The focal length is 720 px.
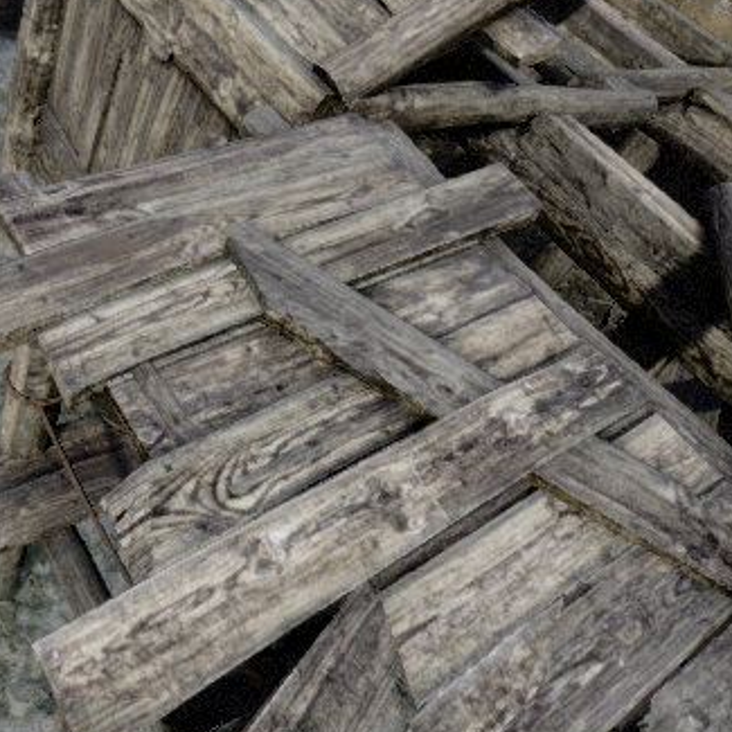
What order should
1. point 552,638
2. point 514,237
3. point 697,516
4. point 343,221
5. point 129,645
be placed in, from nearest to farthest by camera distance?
point 129,645 < point 552,638 < point 697,516 < point 343,221 < point 514,237

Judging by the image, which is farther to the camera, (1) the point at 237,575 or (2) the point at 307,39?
(2) the point at 307,39

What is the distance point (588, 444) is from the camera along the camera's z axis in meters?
3.90

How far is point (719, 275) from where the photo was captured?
5770 millimetres

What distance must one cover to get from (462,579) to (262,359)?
151 cm

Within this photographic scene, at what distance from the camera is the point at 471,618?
10.6 ft

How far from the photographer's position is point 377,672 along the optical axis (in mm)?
2904

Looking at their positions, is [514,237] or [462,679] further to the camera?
[514,237]

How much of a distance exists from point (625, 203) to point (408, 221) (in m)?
2.84

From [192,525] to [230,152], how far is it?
2790 mm

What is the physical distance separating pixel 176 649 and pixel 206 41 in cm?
545

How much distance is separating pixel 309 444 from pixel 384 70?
337 cm

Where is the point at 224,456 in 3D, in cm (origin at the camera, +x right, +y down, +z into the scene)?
(-67, 42, 334)

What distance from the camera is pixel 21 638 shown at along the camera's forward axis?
24.2ft

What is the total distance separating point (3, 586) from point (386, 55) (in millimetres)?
6450

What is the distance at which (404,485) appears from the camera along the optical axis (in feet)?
11.3

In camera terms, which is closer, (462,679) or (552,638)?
(462,679)

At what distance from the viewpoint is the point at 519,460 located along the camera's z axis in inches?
144

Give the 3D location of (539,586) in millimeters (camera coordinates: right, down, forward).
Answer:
(789, 1022, 3397)

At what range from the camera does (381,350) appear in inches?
154

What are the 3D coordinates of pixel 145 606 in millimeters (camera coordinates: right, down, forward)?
(-893, 968, 2838)

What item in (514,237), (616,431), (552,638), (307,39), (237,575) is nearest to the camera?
(237,575)

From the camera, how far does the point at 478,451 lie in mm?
3640
